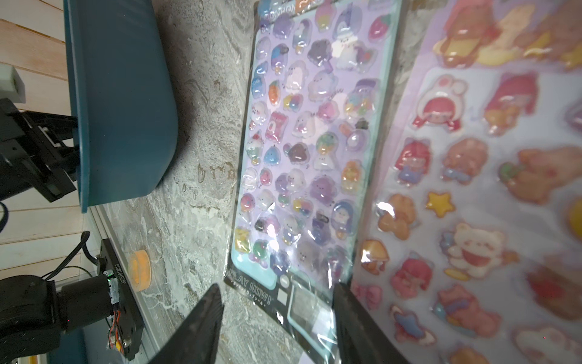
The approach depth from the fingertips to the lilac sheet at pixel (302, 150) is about 0.052 m.
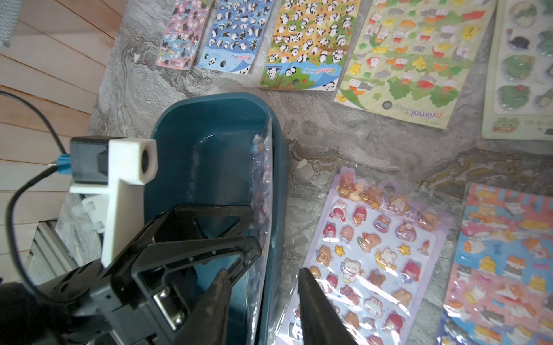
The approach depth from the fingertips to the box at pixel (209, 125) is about 0.185 m.
